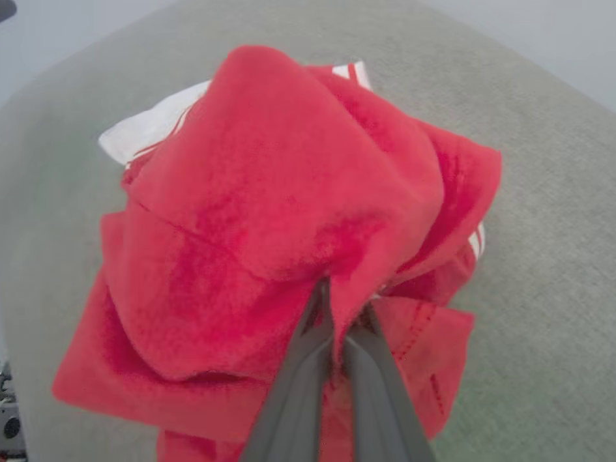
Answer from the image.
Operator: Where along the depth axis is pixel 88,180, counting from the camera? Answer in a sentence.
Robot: I'd say 26.5cm.
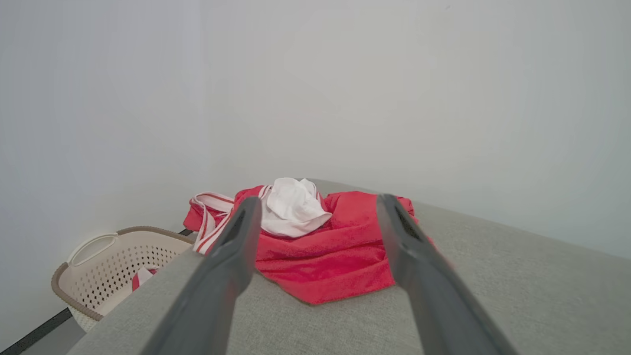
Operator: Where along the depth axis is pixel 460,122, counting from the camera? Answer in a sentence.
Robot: I'd say 58.4cm.
